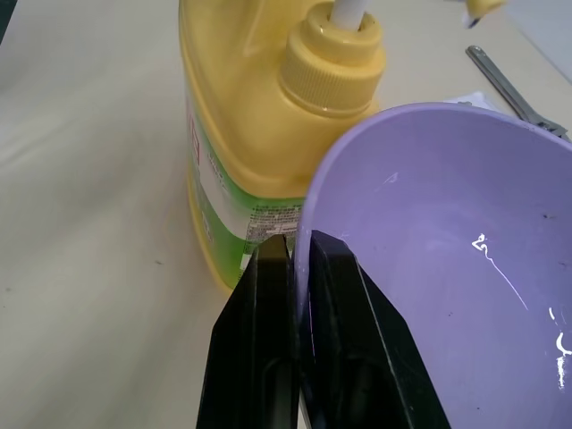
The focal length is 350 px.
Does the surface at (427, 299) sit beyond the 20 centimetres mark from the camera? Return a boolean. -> false
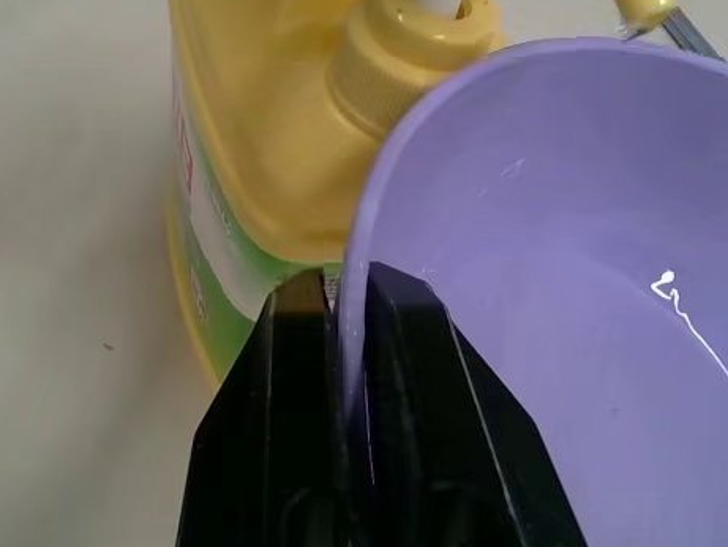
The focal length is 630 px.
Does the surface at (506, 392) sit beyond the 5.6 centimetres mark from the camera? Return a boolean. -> true
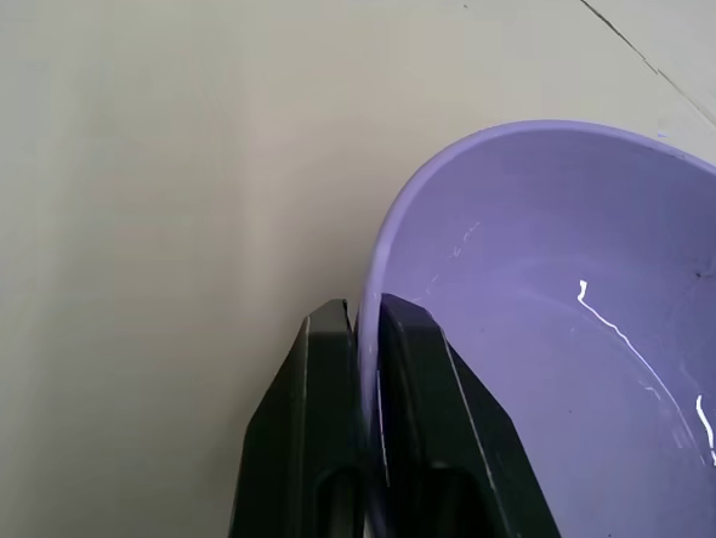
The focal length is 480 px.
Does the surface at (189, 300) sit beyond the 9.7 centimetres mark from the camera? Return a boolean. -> true
